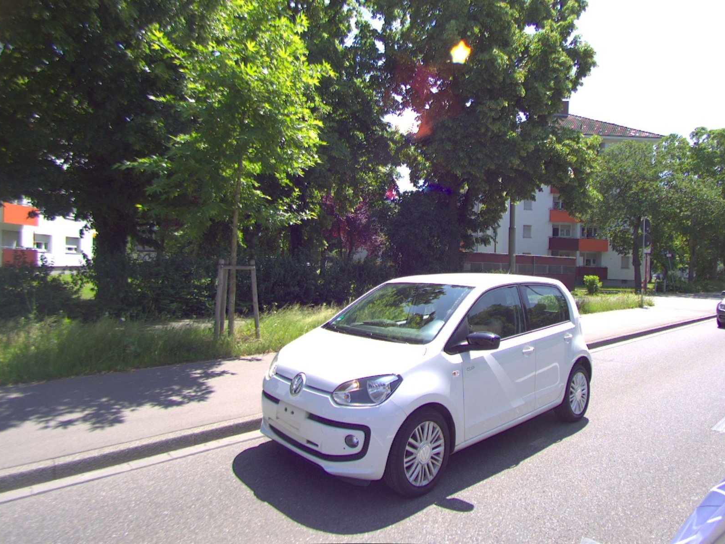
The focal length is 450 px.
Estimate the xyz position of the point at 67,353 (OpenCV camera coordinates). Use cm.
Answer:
(-371, 99, 570)

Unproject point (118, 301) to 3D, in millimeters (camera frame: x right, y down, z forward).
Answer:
(-5201, 594, 9622)

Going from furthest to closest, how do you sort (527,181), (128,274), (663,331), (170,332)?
1. (527,181)
2. (663,331)
3. (128,274)
4. (170,332)

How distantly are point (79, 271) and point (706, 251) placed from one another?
138 feet

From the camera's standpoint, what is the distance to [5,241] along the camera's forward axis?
94.1 feet

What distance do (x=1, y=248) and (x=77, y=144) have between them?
25803mm

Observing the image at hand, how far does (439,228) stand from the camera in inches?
601

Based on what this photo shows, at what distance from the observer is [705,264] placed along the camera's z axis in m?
41.0

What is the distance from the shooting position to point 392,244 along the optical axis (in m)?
16.5

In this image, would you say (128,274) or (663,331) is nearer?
(128,274)

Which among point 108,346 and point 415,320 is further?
point 108,346

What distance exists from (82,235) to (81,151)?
3.47 meters

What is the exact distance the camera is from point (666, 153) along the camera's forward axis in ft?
105

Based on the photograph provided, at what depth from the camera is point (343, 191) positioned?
2285 centimetres

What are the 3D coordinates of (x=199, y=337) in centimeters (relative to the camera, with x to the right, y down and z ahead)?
(-239, 93, 663)

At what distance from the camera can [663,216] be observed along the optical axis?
1292 inches

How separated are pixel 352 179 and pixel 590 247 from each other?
31408mm

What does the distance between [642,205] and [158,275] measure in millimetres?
29509

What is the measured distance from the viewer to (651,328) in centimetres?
1150

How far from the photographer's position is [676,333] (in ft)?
37.6

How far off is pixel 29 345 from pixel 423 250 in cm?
1138

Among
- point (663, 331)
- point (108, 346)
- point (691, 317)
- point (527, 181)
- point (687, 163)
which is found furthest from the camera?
point (687, 163)

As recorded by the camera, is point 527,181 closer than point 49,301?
No
